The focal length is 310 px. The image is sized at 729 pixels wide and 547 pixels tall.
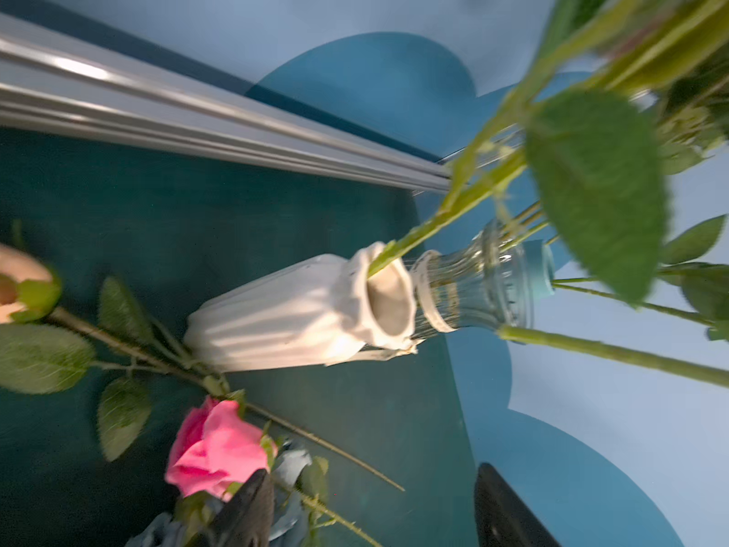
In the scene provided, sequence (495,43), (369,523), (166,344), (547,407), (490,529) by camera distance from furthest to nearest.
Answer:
(547,407), (369,523), (495,43), (166,344), (490,529)

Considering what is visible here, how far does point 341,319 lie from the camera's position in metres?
0.157

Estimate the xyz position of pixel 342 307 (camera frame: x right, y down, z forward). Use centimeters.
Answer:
(-1.1, 1.7, 15.6)

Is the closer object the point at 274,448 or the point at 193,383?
the point at 274,448

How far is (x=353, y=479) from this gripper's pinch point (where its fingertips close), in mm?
296

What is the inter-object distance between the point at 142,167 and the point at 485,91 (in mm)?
358

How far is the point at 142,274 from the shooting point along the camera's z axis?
220 mm

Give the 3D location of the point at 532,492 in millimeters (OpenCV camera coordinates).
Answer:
(349, 423, 593)

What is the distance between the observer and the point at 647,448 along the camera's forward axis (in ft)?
1.582

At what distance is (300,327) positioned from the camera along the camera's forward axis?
0.164 metres

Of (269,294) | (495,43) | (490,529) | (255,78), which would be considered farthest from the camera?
(495,43)

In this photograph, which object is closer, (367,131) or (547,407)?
(367,131)

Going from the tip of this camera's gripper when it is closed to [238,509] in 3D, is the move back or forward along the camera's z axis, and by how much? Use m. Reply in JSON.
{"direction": "back", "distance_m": 0.027}

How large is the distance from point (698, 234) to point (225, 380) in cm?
43.6

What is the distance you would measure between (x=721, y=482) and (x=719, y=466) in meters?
0.026

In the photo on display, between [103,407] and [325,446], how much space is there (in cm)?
19.8

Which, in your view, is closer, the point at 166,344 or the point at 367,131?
the point at 166,344

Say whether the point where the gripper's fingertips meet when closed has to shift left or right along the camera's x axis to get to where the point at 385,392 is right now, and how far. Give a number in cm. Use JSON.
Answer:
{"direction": "right", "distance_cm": 2.6}

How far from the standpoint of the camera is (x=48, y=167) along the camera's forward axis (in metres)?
0.195

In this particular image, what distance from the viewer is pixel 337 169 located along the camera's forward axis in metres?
0.315

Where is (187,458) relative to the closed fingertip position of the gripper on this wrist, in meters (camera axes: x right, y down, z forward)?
(-0.098, 0.037, 0.070)

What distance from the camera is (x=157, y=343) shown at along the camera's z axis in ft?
0.700

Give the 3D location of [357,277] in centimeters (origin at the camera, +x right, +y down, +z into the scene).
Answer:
(-0.3, 0.3, 15.0)

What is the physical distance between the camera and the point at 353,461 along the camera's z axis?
342 millimetres

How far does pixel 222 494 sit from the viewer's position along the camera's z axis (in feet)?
0.535

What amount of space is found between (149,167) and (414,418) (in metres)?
0.425

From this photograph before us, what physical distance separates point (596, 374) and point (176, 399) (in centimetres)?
61.4
